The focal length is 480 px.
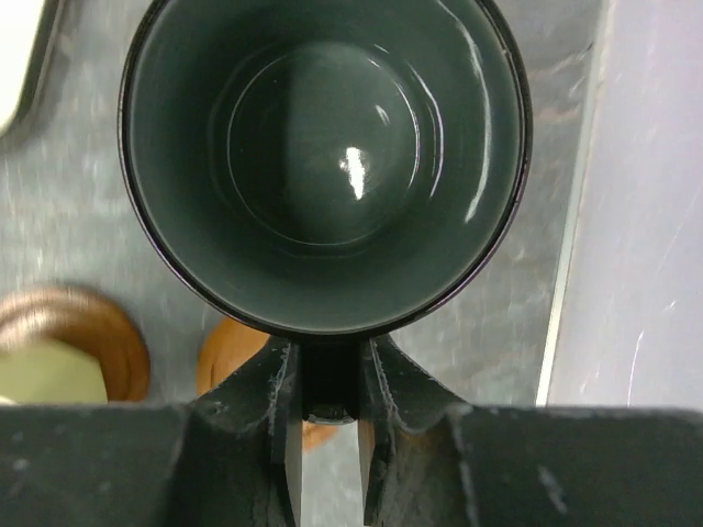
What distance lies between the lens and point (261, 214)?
0.439ft

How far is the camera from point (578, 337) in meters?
0.374

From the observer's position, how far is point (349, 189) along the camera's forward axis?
13.5 cm

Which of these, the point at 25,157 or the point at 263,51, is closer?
the point at 263,51

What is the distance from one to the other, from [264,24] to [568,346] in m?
0.343

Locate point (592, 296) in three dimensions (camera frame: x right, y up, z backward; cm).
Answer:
(18.8, -2.6, -37.4)

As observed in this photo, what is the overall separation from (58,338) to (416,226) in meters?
0.256

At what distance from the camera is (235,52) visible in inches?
4.53

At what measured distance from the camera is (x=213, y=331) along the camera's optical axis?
1.010ft

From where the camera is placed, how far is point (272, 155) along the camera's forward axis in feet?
0.431

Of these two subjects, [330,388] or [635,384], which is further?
[635,384]

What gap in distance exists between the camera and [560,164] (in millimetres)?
357

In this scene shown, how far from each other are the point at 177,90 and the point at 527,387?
342 millimetres

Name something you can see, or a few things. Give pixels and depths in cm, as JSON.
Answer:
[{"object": "dark grey-green mug", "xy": [325, 142], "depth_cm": 13.2}]

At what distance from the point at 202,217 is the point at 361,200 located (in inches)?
1.76

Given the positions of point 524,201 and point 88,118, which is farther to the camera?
point 524,201

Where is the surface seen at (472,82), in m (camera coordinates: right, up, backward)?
(0.028, 0.041, -0.109)

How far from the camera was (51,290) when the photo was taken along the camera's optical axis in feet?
0.920
